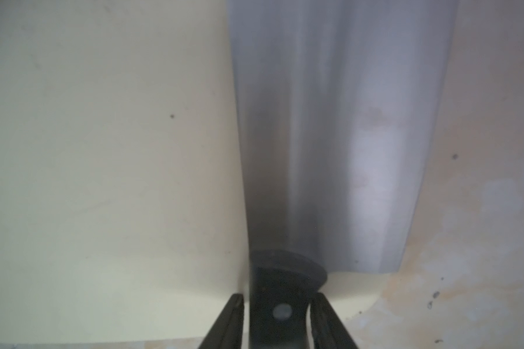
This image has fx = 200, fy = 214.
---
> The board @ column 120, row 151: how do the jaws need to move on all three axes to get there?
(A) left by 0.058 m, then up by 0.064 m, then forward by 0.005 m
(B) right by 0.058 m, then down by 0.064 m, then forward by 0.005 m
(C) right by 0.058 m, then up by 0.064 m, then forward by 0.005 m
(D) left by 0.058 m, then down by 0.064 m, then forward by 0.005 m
A
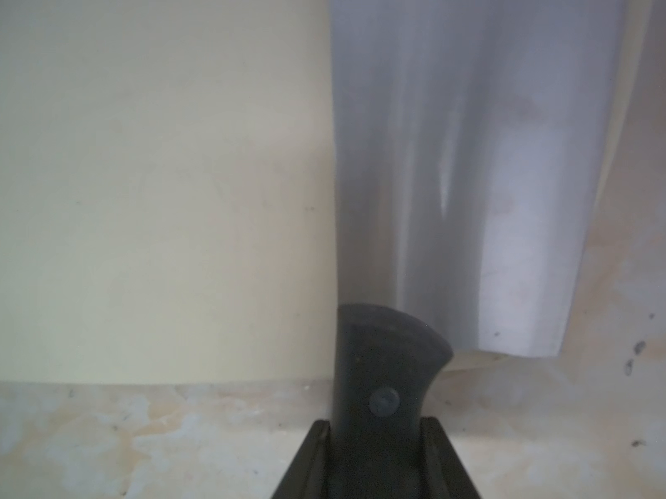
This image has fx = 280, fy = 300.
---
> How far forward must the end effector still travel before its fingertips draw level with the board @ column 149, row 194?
0.011 m
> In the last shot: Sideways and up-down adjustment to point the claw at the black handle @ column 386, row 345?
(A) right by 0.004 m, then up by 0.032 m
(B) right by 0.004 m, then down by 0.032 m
A
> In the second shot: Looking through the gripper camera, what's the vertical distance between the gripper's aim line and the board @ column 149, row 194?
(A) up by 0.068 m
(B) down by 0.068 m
A
